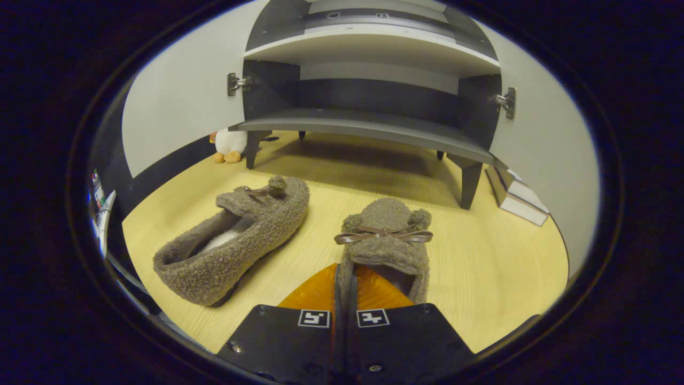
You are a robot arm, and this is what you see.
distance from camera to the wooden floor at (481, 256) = 165 mm
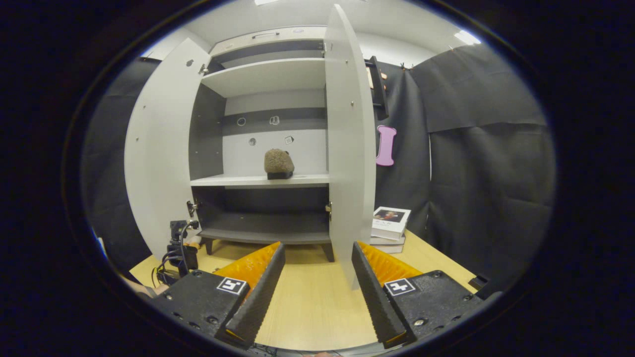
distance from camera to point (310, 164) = 692 mm
